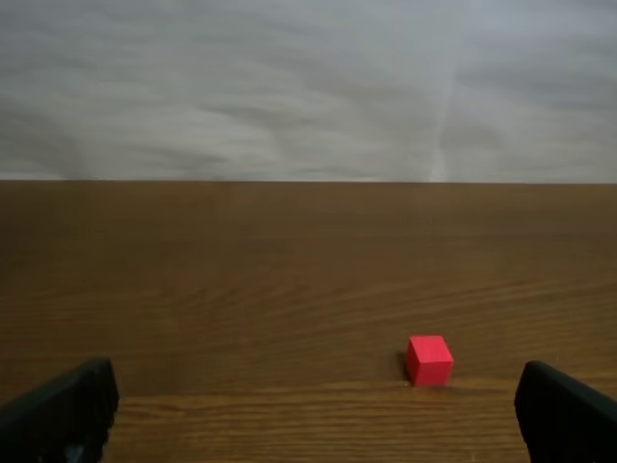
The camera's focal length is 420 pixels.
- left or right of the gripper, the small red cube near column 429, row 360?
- Should be right.
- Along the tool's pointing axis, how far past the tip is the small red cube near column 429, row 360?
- 16.4 centimetres ahead.
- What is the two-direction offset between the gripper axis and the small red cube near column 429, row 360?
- You'd move 7.6 centimetres to the right and 14.4 centimetres down.
